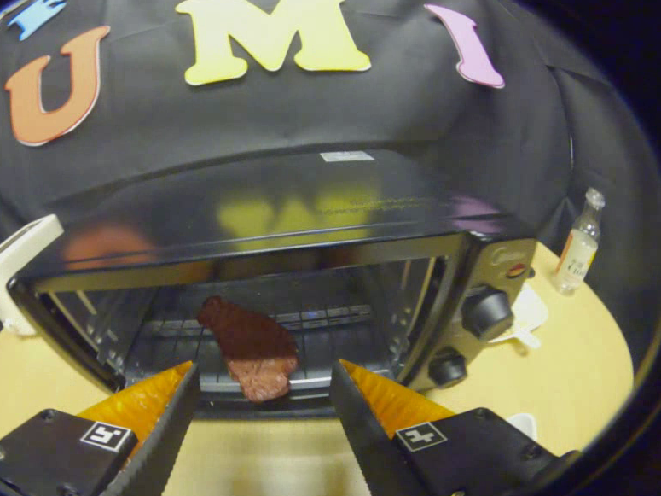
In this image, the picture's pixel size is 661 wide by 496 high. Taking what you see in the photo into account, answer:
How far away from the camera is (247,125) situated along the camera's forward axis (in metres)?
0.450

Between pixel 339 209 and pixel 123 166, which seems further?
pixel 123 166

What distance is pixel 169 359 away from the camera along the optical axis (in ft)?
0.655

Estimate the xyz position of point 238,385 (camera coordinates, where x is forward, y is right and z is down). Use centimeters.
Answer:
(18.4, -6.8, 12.6)

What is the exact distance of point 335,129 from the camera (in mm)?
488

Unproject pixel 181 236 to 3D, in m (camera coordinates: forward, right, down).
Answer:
(0.131, -0.078, -0.008)

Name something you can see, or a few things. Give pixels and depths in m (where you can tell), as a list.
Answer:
- wooden table (576,358)
- steak (252,347): 0.198 m
- toaster oven (270,290)
- dropped-down door (252,478)
- small clear bottle (578,243)

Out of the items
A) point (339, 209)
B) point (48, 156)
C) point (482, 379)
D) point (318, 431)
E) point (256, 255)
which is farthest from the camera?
point (48, 156)

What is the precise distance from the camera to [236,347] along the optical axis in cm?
19.7

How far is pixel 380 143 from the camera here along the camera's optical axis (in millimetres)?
517

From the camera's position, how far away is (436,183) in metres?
0.200

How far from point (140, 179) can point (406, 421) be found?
584mm

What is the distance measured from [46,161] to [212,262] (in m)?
0.646

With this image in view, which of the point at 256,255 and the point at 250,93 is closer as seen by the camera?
the point at 256,255

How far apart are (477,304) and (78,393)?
0.409 meters

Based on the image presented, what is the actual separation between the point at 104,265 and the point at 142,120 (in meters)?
0.474

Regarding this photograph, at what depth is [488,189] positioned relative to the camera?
62.1 centimetres

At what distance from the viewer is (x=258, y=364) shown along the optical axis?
18.5 centimetres
